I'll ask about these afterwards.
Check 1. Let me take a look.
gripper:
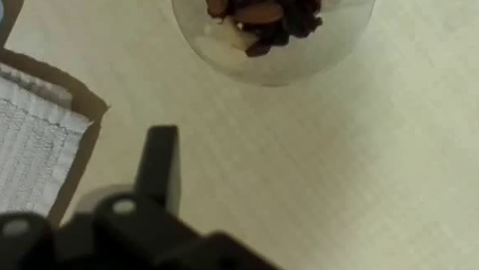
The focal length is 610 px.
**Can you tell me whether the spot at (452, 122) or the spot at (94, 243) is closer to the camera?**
Looks like the spot at (94, 243).

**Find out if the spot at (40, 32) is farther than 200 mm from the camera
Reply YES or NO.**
YES

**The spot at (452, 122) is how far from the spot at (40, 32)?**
240 mm or so.

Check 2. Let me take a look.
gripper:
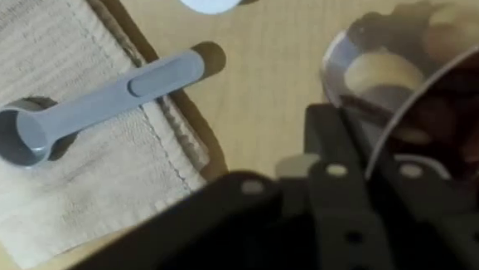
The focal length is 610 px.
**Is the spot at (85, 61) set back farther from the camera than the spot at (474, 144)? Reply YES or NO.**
YES

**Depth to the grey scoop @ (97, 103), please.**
It's 342 mm away.

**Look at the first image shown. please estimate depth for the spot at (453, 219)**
Maybe 379 mm.

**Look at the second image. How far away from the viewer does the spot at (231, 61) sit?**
Looks like 331 mm.

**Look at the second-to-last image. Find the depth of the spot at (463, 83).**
Estimated at 351 mm.

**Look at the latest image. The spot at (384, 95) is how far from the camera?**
That's 157 mm.

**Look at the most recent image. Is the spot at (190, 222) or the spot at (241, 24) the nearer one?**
The spot at (190, 222) is nearer the lens.

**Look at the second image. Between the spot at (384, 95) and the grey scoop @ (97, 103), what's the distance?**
Just about 219 mm.

